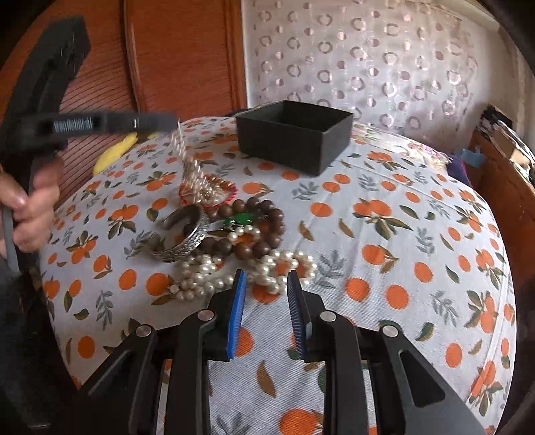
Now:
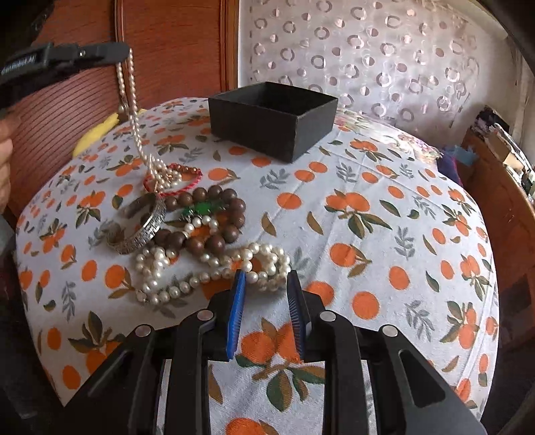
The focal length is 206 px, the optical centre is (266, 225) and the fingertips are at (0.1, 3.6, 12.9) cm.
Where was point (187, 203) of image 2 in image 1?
[227, 214]
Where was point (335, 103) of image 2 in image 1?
[351, 118]
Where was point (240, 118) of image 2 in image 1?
[268, 135]
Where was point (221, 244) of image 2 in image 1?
[267, 249]
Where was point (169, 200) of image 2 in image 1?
[210, 211]
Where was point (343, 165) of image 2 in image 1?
[363, 176]
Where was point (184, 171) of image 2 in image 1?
[221, 185]
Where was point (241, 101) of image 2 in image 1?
[266, 119]
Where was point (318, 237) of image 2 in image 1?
[350, 240]
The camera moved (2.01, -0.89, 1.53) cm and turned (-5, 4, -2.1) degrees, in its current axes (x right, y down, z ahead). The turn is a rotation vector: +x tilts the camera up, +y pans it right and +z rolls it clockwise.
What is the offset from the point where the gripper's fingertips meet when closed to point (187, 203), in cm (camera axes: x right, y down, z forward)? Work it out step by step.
Same point in image 1: (227, 214)
Lens distortion: too large to triangulate
Estimated depth ≈ 16.6 cm
Right of the camera ≈ -6.8 cm
Down from the camera ≈ -1.9 cm
From the fingertips = (right, down, depth) - fingertips = (-6.8, -1.9, 16.6) - (0.1, 3.6, 12.9) = (-6.9, -5.5, 3.7) cm
Between the fingers? no
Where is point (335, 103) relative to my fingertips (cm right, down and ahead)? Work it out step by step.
Same point in image 1: (351, 118)
Lens distortion: too large to triangulate
Estimated depth ≈ 23.5 cm
Right of the camera ≈ 9.4 cm
Down from the camera ≈ -16.7 cm
From the fingertips = (right, down, depth) - fingertips = (9.4, -16.7, 23.5) - (0.1, 3.6, 12.9) = (9.3, -20.3, 10.6) cm
Between the fingers? no
